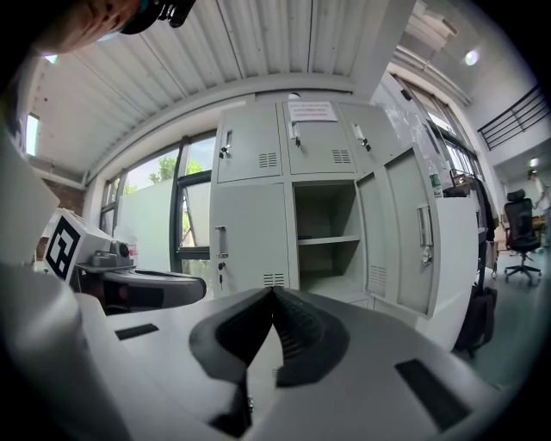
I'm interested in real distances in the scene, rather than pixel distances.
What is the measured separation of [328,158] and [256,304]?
1.739 feet

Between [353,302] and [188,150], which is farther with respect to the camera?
[188,150]

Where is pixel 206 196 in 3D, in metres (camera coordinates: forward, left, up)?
(1.362, 0.773, 0.294)

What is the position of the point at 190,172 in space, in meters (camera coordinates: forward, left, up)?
(1.385, 1.031, 0.617)

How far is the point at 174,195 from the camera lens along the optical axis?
1283 millimetres

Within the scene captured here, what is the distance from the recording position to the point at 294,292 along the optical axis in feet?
0.317

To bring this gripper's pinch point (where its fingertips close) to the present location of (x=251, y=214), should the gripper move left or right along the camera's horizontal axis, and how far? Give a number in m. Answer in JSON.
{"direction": "left", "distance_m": 0.071}

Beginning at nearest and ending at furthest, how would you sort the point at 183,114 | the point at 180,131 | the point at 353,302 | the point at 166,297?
the point at 166,297 < the point at 353,302 < the point at 183,114 < the point at 180,131

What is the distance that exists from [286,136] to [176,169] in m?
1.527

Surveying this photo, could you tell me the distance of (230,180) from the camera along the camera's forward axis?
477 millimetres

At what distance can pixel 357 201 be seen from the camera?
45.5 cm

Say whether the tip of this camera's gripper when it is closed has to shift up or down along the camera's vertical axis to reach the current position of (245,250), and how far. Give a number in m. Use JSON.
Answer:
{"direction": "down", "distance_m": 0.039}

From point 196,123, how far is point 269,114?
1.383m

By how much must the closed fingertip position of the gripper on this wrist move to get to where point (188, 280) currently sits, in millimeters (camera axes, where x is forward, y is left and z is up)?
(6, 80, -6)

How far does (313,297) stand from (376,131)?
29.92 inches

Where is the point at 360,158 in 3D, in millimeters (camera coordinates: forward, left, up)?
(440, -348, 263)

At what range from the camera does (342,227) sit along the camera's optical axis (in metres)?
0.625

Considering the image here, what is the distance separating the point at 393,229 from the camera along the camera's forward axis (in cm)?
28.7

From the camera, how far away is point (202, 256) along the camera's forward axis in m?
1.221

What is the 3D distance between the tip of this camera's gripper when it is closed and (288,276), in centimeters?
34.0

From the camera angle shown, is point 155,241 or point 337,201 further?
point 155,241

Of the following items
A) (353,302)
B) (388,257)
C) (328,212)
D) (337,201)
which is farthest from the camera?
(328,212)

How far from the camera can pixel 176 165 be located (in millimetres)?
1320

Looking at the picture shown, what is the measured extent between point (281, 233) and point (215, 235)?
0.228 meters

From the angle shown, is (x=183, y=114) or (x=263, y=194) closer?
(x=263, y=194)

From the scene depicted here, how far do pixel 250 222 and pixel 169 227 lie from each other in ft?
4.558

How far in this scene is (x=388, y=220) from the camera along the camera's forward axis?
30.4 cm
